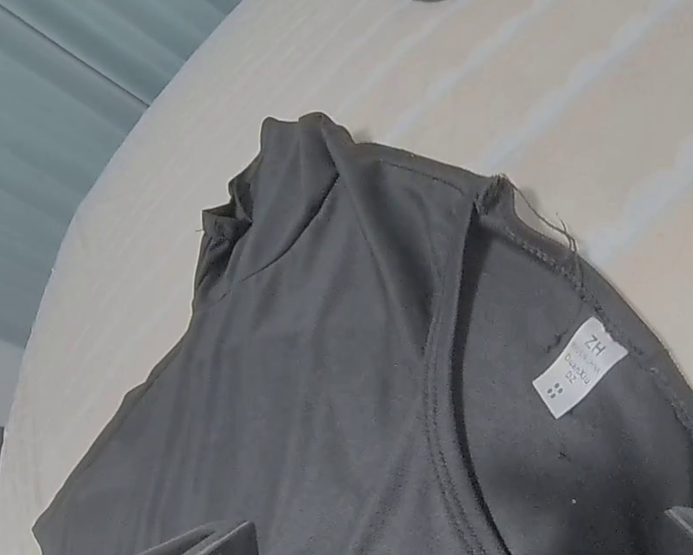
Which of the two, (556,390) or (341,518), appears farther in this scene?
(341,518)

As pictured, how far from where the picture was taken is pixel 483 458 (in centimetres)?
13.8

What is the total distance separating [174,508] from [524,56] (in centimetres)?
33.2

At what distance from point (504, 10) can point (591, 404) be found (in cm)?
24.5

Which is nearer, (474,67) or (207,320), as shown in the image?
(474,67)

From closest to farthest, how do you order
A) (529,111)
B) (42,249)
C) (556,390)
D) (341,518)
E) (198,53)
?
(556,390)
(341,518)
(529,111)
(198,53)
(42,249)

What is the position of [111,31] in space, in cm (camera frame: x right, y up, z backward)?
(-82.0, 81.3, -138.0)

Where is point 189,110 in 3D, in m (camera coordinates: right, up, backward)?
(-0.288, 0.296, -0.787)

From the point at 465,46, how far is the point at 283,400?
0.759 feet

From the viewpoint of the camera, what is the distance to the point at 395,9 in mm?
357

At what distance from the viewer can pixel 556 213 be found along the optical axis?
16.4 centimetres

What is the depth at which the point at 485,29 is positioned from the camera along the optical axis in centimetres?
25.3

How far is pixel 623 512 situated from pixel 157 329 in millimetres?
406

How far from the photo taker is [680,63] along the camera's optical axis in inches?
5.75

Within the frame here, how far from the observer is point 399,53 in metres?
0.310

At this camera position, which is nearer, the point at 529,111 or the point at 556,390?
the point at 556,390

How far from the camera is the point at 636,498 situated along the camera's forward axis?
9.7 centimetres

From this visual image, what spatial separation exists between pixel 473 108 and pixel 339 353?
14.4cm

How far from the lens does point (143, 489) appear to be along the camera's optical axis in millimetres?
297

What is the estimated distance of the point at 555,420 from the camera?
12.7cm

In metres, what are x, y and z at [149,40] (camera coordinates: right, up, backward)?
(-0.696, 0.796, -1.431)

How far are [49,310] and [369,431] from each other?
44.17 inches

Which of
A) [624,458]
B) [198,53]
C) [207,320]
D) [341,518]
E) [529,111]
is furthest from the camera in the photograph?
[198,53]
